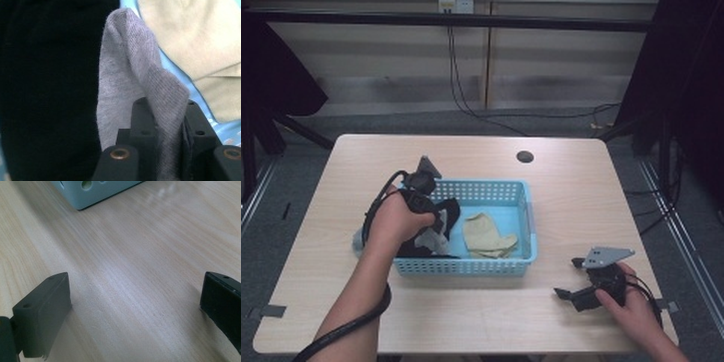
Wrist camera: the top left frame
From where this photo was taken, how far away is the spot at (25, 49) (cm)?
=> 16.8 cm
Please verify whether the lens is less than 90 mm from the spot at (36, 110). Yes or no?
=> no
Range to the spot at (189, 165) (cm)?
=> 7.7 cm
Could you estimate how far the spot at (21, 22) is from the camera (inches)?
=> 6.6 in
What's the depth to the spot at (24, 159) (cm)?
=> 16.5 cm
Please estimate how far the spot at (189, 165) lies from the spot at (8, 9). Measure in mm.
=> 153 mm
